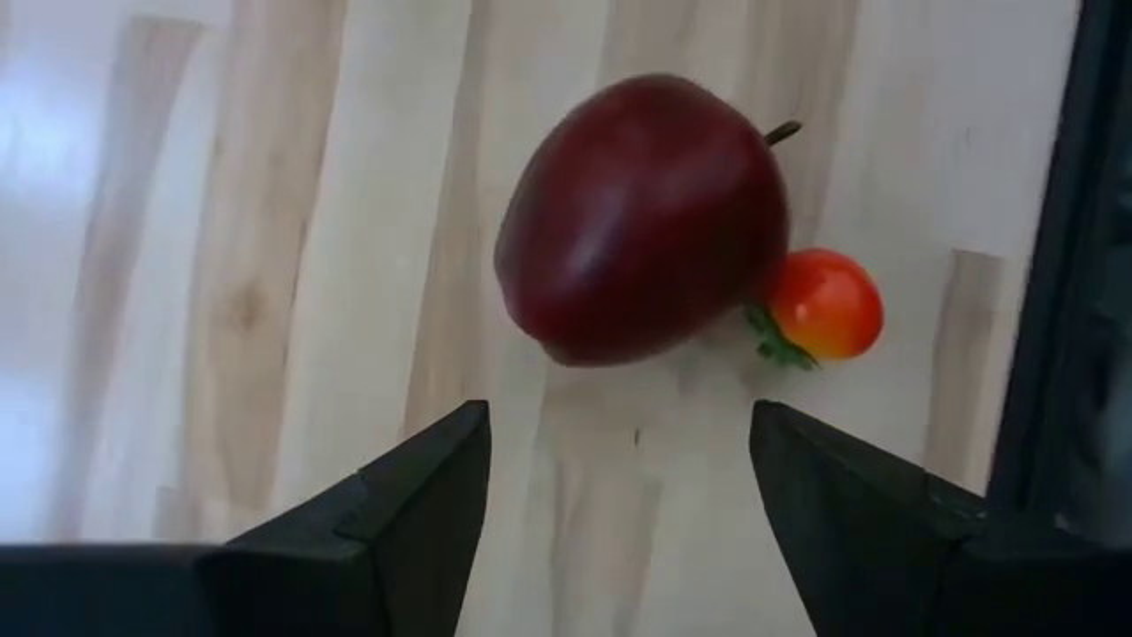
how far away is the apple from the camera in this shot 4.9 inches
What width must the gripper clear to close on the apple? 2.9 inches
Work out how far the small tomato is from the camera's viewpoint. 6.0 inches
